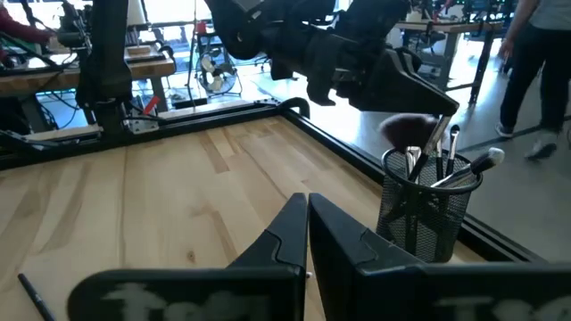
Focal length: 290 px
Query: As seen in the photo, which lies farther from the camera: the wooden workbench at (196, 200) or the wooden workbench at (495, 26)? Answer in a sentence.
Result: The wooden workbench at (495, 26) is farther.
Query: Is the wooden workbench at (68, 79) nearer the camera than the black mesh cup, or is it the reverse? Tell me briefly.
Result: The black mesh cup.
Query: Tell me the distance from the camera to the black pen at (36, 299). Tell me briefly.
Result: 27.8 cm or so.
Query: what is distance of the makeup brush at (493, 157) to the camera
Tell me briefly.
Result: 23.0 cm or so.
